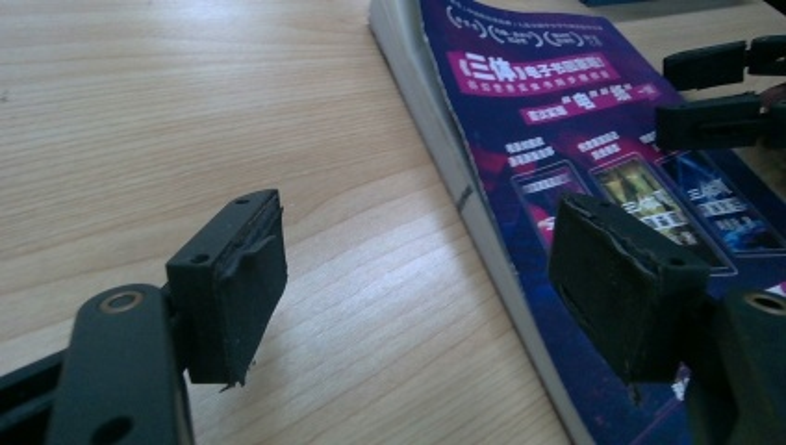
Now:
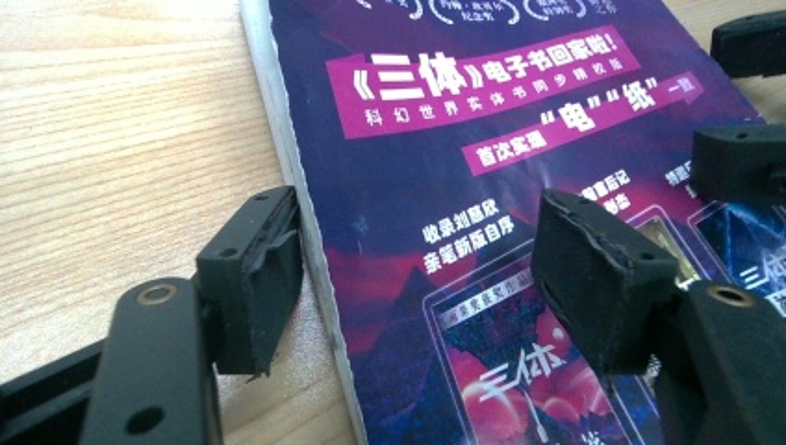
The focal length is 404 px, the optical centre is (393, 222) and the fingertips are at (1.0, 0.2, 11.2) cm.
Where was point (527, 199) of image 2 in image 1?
[559, 140]
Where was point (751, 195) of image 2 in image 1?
[691, 143]
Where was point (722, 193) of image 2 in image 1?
[674, 145]
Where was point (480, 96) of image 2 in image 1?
[525, 84]
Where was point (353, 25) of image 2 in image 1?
[454, 35]
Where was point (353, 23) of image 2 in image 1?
[454, 34]
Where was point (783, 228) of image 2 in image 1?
[712, 170]
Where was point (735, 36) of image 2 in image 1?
[677, 62]
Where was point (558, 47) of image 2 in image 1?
[569, 61]
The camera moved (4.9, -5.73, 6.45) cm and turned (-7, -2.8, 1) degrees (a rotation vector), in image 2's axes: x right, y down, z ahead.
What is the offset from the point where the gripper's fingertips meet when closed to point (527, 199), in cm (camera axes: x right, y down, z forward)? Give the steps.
In image 1: (559, 140)
Lens distortion: small
Corrected for the turn = (559, 140) rotated by (7, 2.8, -1) degrees = (587, 81)
Parallax in y = 81 − 199 = -118 px
Pixels from centre = 81 − 222 = -141 px
Depth = (focal length × move down − pixels from centre × move ahead) / parallax = (404 × (-5.73) − (-141) × 6.45) / (-118) = (-2314.92 − (-909.45)) / (-118) = -1405.47 / (-118) = 11.9 cm
Right of the camera = (x − centre x) × depth / focal length = (527 − 393) × 11.9 / 404 = 3.9 cm
Down from the camera = (y − centre y) × depth / focal length = (199 − 222) × 11.9 / 404 = -0.7 cm
Offset = (right, down, depth) − fingertips = (3.9, -0.7, 11.9) − (1.0, 0.2, 11.2) = (2.9, -0.9, 0.7) cm
Would closing now pinch that exact spot? maybe
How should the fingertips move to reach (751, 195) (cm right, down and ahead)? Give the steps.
In image 1: (691, 143)
Lens distortion: small
Corrected for the turn = (691, 143) rotated by (7, 2.8, -1) degrees = (732, 80)
Parallax in y = 80 − 195 = -115 px
Pixels from centre = 80 − 222 = -142 px
Depth = (focal length × move down − pixels from centre × move ahead) / parallax = (404 × (-5.73) − (-142) × 6.45) / (-115) = (-2314.92 − (-915.9)) / (-115) = -1399.02 / (-115) = 12.2 cm
Right of the camera ≈ 11.0 cm
Down from the camera ≈ -0.8 cm
Offset = (right, down, depth) − fingertips = (11.0, -0.8, 12.2) − (1.0, 0.2, 11.2) = (10.0, -1.0, 1.0) cm
Would closing now pinch that exact spot? no
